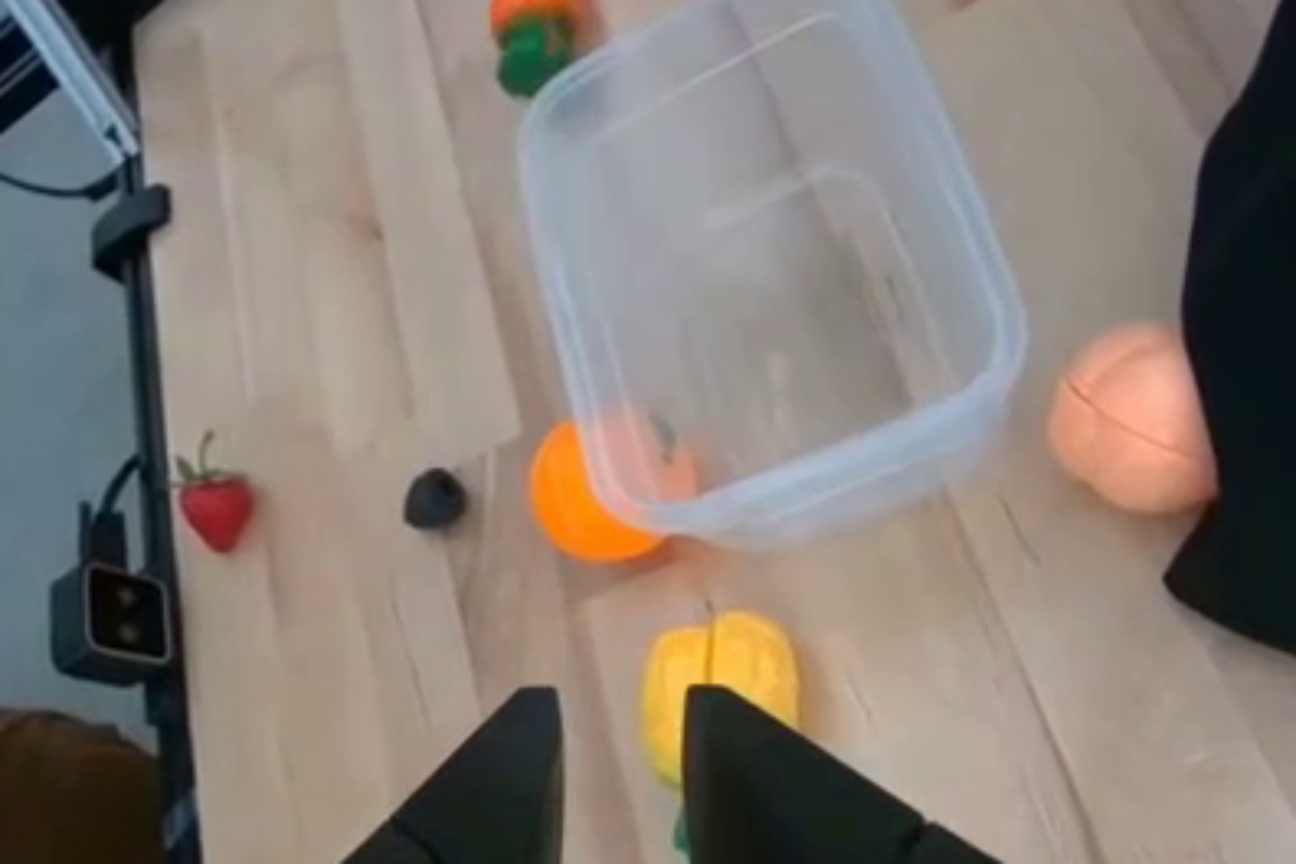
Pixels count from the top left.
Input: Imagine the robot picked up the peach-coloured ball @ (1127, 436) and placed it at the strawberry @ (211, 489). Would it have moved the object closer to the camera or farther from the camera?
Output: farther
Input: The strawberry @ (211, 489) is the destination. Which way should the peach-coloured ball @ (1127, 436) be pushed: left or right?
Output: left
Input: In this gripper camera view, is the peach-coloured ball @ (1127, 436) too wide to fit between fingers that open to 0.016 metres? (Y/N)
Output: Y
